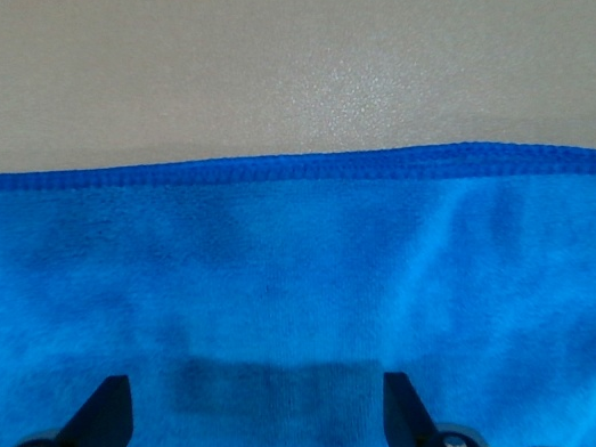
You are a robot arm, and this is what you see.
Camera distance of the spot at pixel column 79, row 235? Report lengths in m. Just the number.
0.149
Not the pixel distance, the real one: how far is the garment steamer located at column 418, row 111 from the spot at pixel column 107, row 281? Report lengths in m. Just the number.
not in view
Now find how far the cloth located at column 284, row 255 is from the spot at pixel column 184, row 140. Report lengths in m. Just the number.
0.053
